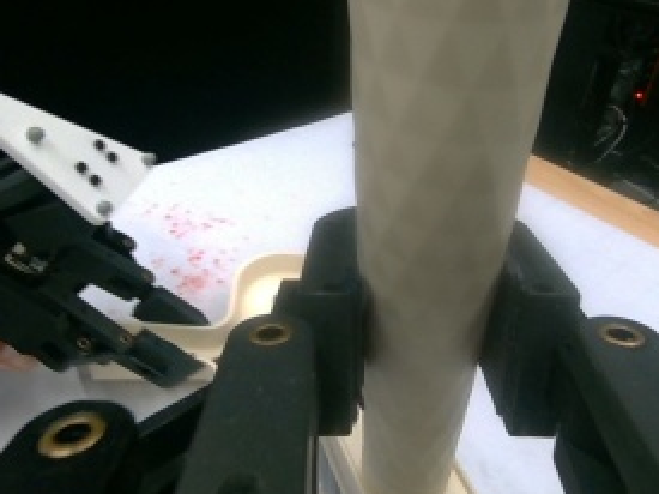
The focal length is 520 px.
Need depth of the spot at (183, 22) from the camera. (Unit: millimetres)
1040 millimeters.
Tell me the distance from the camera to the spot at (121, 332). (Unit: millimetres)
266 millimeters.
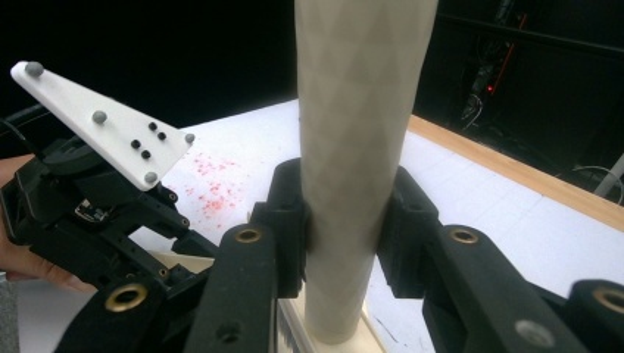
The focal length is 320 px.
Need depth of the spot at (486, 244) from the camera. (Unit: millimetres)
69 millimeters.
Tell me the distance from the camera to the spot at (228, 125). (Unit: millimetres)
488 millimeters.
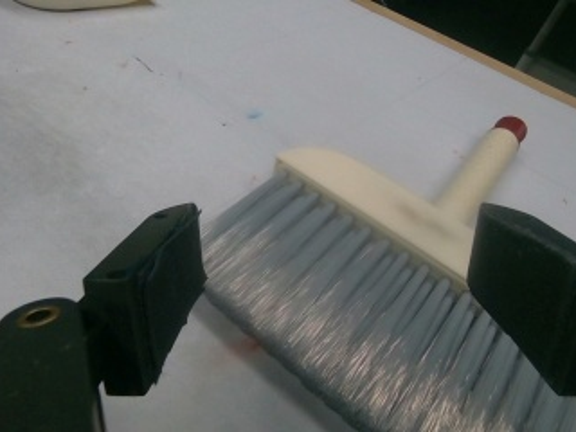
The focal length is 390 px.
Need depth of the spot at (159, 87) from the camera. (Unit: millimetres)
251 millimeters.
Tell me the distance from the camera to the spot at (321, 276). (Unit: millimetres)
152 millimeters.
